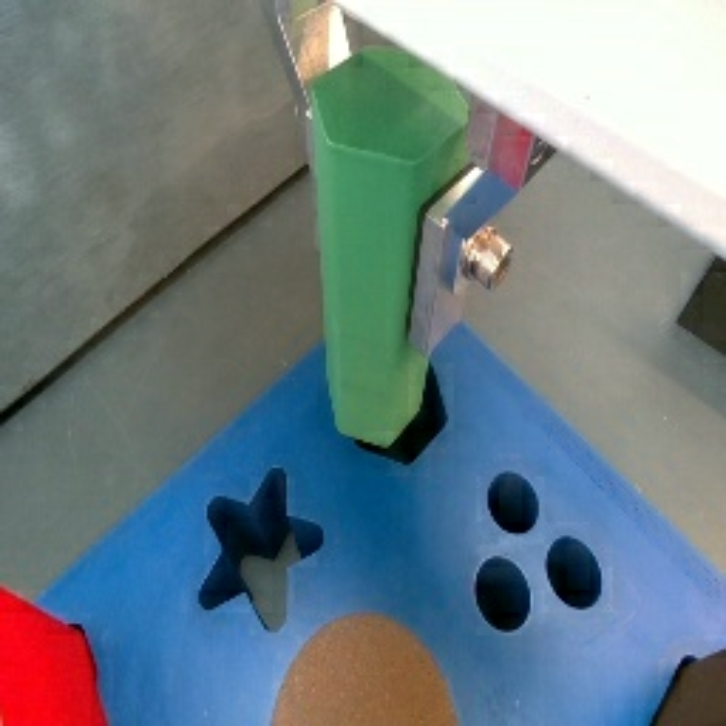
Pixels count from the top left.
- deeper object, the spot at (282, 389) vs the spot at (109, 231): The spot at (109, 231)
- deeper object, the spot at (673, 531) vs the spot at (460, 41): The spot at (673, 531)
- deeper object, the spot at (545, 523) vs the spot at (557, 679): The spot at (545, 523)
- the spot at (551, 628) depth from viewpoint: 14.6 centimeters
- 3D dist the spot at (557, 679) to the spot at (545, 523): 3.9 centimeters
- distance from the spot at (109, 231) to the spot at (460, 41): 26.3 centimeters
